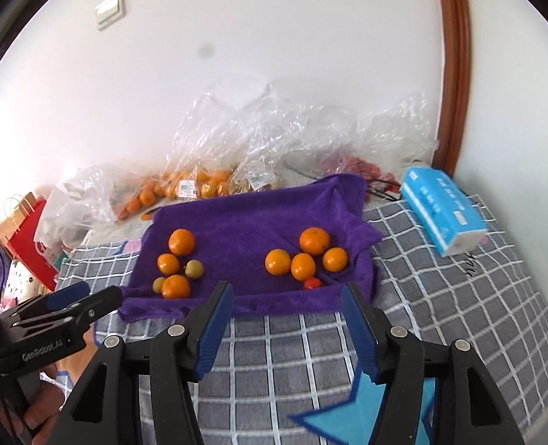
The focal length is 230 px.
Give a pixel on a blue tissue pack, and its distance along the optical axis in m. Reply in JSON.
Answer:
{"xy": [443, 209], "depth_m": 0.260}

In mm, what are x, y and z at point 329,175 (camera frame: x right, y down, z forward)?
(99, -84, 398)

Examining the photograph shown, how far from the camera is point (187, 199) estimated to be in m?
0.467

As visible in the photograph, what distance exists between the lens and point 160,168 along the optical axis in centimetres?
53.2

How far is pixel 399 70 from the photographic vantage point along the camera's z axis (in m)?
0.381

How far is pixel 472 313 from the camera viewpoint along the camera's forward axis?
0.632 feet

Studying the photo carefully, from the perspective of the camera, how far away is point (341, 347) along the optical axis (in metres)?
0.216

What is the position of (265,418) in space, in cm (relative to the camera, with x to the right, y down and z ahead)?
(-1.1, 19.0, 16.4)

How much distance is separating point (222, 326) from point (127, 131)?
58.4cm

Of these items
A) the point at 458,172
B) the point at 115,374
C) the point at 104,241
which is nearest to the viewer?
the point at 115,374

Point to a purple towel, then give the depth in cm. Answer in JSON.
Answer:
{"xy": [246, 231], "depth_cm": 36.9}

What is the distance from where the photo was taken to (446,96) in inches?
15.12

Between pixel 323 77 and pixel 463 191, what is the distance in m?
0.452

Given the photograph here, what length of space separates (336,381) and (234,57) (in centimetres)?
56.0

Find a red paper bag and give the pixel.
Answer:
(26, 231)

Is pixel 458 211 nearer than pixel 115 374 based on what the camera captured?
No

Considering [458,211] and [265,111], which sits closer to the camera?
[458,211]

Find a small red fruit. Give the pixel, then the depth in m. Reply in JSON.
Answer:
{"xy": [312, 282], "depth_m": 0.259}

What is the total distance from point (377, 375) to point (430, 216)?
0.312 metres

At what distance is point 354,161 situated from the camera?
434 mm

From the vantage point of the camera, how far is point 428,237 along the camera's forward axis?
293mm
